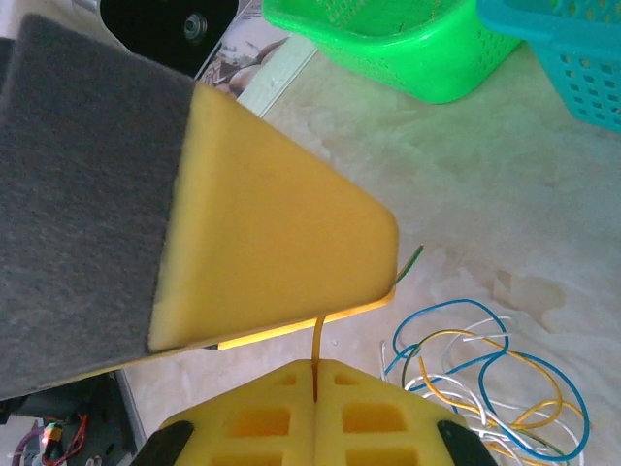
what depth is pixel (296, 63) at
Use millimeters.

460 mm

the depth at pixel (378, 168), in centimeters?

32.8 cm

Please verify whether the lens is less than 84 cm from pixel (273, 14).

yep

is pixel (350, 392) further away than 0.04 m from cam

yep

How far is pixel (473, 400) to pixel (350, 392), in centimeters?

17.1 cm

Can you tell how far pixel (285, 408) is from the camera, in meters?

0.069 m

